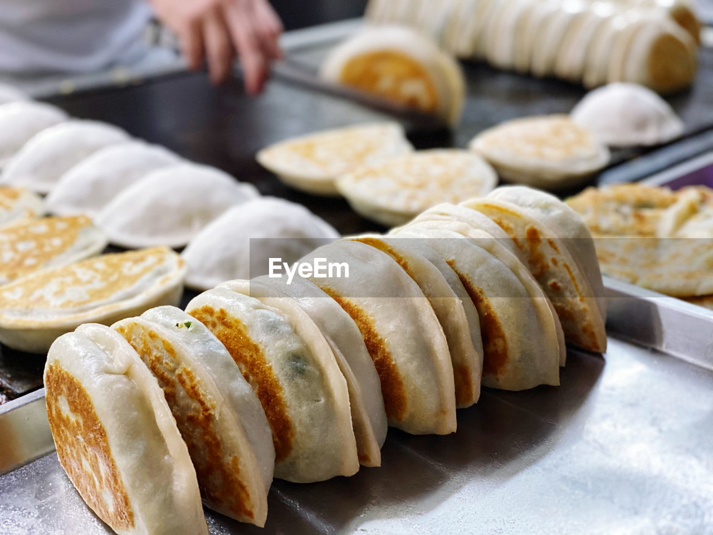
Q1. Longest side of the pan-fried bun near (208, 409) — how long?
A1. The estimate for the length of the pan-fried bun near (208, 409) is 125 mm.

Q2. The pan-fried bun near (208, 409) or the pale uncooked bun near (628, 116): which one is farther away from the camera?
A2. Of the pair the pan-fried bun near (208, 409) and the pale uncooked bun near (628, 116), the one farther out is the pale uncooked bun.

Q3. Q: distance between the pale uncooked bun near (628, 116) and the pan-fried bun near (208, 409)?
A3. The distance of the pale uncooked bun near (628, 116) from the pan-fried bun near (208, 409) is about 701 mm.

